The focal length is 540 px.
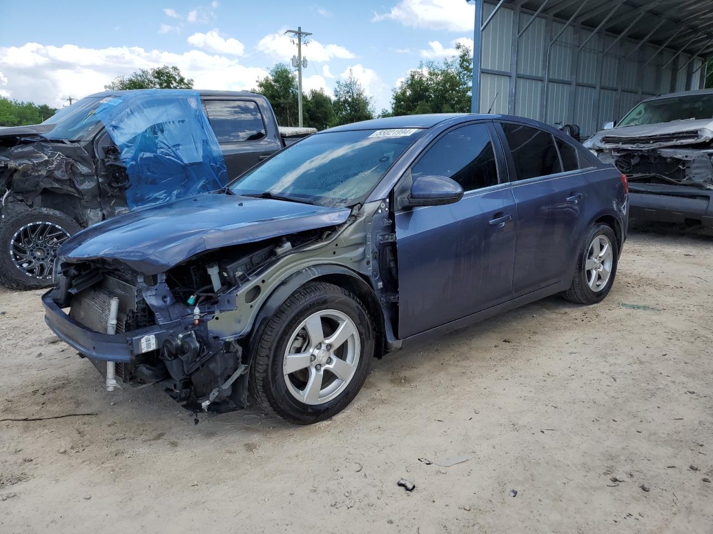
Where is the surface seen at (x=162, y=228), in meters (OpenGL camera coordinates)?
(-1.03, 0.20, -2.83)

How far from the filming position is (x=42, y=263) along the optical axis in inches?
229

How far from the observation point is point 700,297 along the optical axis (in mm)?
5133

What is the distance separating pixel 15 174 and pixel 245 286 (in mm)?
4233

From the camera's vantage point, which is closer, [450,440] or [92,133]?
[450,440]

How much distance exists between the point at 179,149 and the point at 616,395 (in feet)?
17.5

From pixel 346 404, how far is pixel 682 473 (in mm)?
1704

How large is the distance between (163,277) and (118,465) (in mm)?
985

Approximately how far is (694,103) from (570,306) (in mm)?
5605

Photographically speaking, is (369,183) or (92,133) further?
(92,133)

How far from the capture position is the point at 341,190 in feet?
10.9

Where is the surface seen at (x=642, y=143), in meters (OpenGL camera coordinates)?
(4.12, 1.78, -7.71)

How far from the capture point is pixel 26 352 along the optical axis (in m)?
4.13

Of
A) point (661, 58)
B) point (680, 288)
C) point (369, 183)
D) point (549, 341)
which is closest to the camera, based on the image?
point (369, 183)

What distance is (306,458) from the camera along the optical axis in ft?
8.86

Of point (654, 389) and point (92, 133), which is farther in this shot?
point (92, 133)

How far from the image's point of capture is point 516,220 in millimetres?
3799

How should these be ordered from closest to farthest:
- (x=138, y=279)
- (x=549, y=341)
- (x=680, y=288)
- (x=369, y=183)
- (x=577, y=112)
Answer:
(x=138, y=279)
(x=369, y=183)
(x=549, y=341)
(x=680, y=288)
(x=577, y=112)

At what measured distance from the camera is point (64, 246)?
3.23 metres

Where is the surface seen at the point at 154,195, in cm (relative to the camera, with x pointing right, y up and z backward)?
(-237, 84, -629)

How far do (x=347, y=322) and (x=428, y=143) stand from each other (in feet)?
4.30

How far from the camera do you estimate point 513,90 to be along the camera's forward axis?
14008mm

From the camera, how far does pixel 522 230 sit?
152 inches
